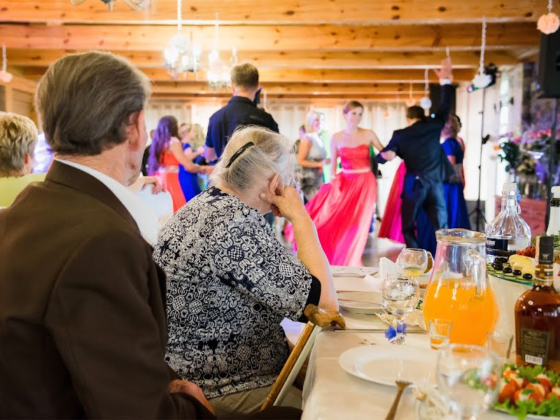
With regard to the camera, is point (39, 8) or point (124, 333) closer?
point (124, 333)

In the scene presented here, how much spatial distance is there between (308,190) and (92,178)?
6573 millimetres

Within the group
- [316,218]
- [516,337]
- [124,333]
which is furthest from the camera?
[316,218]

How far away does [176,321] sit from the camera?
1439 mm

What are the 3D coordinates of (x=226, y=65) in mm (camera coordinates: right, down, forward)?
(-804, -2168, 8734)

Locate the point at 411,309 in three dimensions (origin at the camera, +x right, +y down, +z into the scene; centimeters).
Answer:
(30, 23, 134)

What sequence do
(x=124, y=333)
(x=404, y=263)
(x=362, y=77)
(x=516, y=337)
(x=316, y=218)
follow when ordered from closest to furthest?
(x=124, y=333), (x=516, y=337), (x=404, y=263), (x=316, y=218), (x=362, y=77)

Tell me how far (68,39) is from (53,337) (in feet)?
23.7

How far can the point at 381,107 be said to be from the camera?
558 inches

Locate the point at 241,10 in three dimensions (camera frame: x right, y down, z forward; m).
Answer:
(-0.36, -1.90, 5.54)

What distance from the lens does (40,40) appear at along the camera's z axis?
7.20 metres

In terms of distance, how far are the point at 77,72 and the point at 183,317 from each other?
714mm

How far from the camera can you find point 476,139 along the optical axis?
11.0 metres

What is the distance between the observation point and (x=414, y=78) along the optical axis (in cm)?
1023

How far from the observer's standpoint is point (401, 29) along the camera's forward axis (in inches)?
277

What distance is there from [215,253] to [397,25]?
6.25m

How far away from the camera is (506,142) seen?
22.7 ft

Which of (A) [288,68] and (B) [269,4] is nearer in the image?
(B) [269,4]

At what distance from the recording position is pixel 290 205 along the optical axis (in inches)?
67.9

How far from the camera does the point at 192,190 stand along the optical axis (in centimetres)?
627

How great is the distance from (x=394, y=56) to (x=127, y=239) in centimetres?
820

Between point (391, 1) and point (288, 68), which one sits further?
point (288, 68)

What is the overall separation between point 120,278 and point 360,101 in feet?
44.4
